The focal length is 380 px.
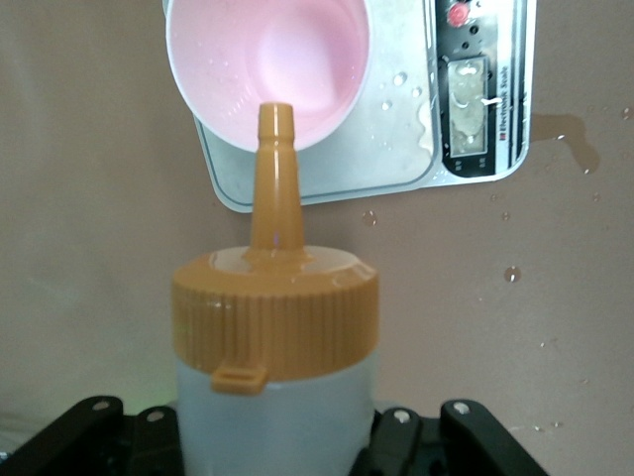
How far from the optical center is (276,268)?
9.3 centimetres

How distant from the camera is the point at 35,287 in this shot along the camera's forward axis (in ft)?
1.184

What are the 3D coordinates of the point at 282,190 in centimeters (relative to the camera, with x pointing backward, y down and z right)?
(-10.6, -1.3, -1.0)

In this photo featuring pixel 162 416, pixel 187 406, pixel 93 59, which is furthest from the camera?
pixel 93 59

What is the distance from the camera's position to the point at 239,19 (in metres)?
0.168

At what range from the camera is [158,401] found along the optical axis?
39.7 cm

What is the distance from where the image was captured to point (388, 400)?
34.7 centimetres

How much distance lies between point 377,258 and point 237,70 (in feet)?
0.560

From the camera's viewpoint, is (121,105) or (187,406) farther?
(121,105)

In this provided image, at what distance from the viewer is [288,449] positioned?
80 mm

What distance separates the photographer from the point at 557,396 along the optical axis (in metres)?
0.318

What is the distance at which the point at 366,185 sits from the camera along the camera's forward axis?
9.32 inches

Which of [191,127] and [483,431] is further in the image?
[191,127]

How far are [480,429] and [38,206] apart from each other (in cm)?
37.1

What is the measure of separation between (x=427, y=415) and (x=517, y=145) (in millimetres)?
244

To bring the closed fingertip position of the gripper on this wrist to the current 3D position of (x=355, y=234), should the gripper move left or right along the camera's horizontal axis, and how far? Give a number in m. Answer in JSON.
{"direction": "right", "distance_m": 0.038}

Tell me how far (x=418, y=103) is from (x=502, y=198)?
9.8 centimetres

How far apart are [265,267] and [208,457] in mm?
44

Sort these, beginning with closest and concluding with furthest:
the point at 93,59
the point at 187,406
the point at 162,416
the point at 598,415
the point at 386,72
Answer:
1. the point at 187,406
2. the point at 162,416
3. the point at 386,72
4. the point at 93,59
5. the point at 598,415

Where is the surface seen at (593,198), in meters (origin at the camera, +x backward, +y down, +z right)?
(-0.254, -0.027, 0.184)

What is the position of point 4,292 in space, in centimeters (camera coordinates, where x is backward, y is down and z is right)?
(-37.0, 5.1, -30.7)

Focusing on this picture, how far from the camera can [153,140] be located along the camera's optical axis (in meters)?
0.285

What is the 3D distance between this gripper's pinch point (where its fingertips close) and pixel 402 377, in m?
0.200

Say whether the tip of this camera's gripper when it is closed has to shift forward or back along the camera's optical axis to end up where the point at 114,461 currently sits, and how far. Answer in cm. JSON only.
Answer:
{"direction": "back", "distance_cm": 7.0}

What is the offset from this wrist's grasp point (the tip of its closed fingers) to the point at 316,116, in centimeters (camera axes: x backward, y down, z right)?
(-4.2, -12.6, 0.9)

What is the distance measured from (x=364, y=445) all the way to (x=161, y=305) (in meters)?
0.294
